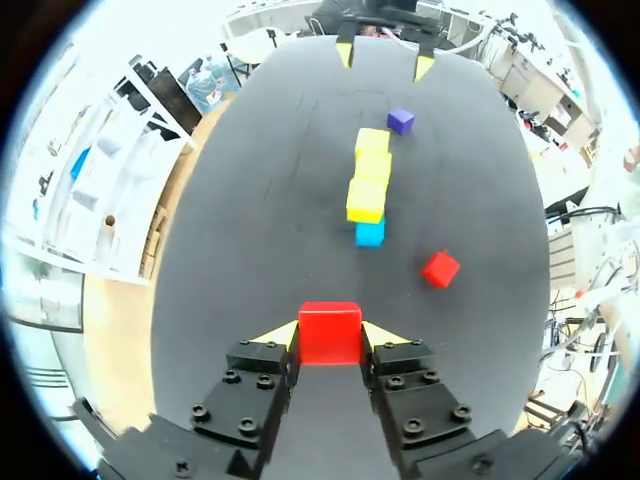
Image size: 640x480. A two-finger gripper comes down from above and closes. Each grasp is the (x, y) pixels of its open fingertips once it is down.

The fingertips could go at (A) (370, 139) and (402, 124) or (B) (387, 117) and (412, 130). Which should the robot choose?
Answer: B

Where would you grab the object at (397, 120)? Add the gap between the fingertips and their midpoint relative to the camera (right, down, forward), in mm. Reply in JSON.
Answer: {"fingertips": [[374, 125], [423, 128]], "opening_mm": 83, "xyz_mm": [114, -192, 290]}

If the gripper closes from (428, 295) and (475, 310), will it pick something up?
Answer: No

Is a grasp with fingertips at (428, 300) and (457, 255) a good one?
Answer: Yes

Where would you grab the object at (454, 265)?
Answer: [[421, 257], [450, 283]]

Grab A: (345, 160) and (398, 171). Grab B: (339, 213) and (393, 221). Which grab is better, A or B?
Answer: A

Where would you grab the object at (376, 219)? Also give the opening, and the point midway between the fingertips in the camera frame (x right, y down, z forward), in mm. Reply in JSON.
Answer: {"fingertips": [[345, 179], [396, 186]], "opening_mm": 54, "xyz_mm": [43, -65, 212]}

